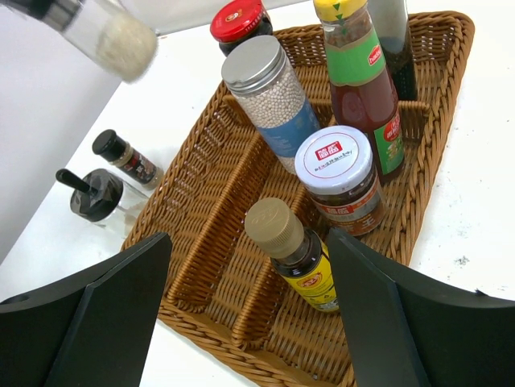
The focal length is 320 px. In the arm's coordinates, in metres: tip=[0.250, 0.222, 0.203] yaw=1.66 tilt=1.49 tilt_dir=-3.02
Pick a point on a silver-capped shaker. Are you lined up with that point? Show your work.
Silver-capped shaker: at (273, 100)
Where the gripper would land if lowered vertically: (313, 294)
Offset right in the picture ≈ -0.003 m
Offset up in the picture ≈ 0.158 m
Picture right, in the arm's axes = (cos(yaw), sin(yaw)) = (cos(1.66), sin(1.66)) = (-0.089, 0.996)
Picture up, in the arm's axes = (-sin(yaw), cos(yaw)) = (-0.996, -0.089)
Move = offset right * picture right + offset up * picture up = -0.003 * (-0.089, 0.996) + 0.158 * (-0.996, -0.089) = (-0.157, -0.017) m
Target = tip + move = (0.250, 0.222) + (-0.157, -0.017) = (0.093, 0.205) m
Length of the move = sqrt((-0.157)^2 + (-0.017)^2) = 0.158 m
Lined up (within 0.02 m)? 0.158 >= 0.02, so no
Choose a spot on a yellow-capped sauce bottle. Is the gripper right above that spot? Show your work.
Yellow-capped sauce bottle: at (358, 72)
Where the gripper would land if lowered vertically: (313, 294)
Offset right in the picture ≈ 0.070 m
Offset up in the picture ≈ 0.129 m
Picture right, in the arm's axes = (cos(yaw), sin(yaw)) = (cos(1.66), sin(1.66)) = (-0.089, 0.996)
Picture up, in the arm's axes = (-sin(yaw), cos(yaw)) = (-0.996, -0.089)
Move = offset right * picture right + offset up * picture up = 0.070 * (-0.089, 0.996) + 0.129 * (-0.996, -0.089) = (-0.135, 0.058) m
Target = tip + move = (0.250, 0.222) + (-0.135, 0.058) = (0.115, 0.280) m
Length of the move = sqrt((-0.135)^2 + 0.058^2) = 0.147 m
Lined up (within 0.02 m)? 0.147 >= 0.02, so no
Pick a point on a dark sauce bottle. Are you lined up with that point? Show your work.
Dark sauce bottle: at (394, 44)
Where the gripper would land if lowered vertically: (313, 294)
Offset right in the picture ≈ 0.106 m
Offset up in the picture ≈ 0.196 m
Picture right, in the arm's axes = (cos(yaw), sin(yaw)) = (cos(1.66), sin(1.66)) = (-0.089, 0.996)
Picture up, in the arm's axes = (-sin(yaw), cos(yaw)) = (-0.996, -0.089)
Move = offset right * picture right + offset up * picture up = 0.106 * (-0.089, 0.996) + 0.196 * (-0.996, -0.089) = (-0.205, 0.088) m
Target = tip + move = (0.250, 0.222) + (-0.205, 0.088) = (0.045, 0.310) m
Length of the move = sqrt((-0.205)^2 + 0.088^2) = 0.223 m
Lined up (within 0.02 m)? 0.223 >= 0.02, so no
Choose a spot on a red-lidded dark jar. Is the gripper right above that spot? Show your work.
Red-lidded dark jar: at (239, 21)
Where the gripper would land if lowered vertically: (313, 294)
Offset right in the picture ≈ -0.028 m
Offset up in the picture ≈ 0.284 m
Picture right, in the arm's axes = (cos(yaw), sin(yaw)) = (cos(1.66), sin(1.66)) = (-0.089, 0.996)
Picture up, in the arm's axes = (-sin(yaw), cos(yaw)) = (-0.996, -0.089)
Move = offset right * picture right + offset up * picture up = -0.028 * (-0.089, 0.996) + 0.284 * (-0.996, -0.089) = (-0.280, -0.053) m
Target = tip + move = (0.250, 0.222) + (-0.280, -0.053) = (-0.030, 0.169) m
Length of the move = sqrt((-0.280)^2 + (-0.053)^2) = 0.285 m
Lined up (within 0.02 m)? 0.285 >= 0.02, so no
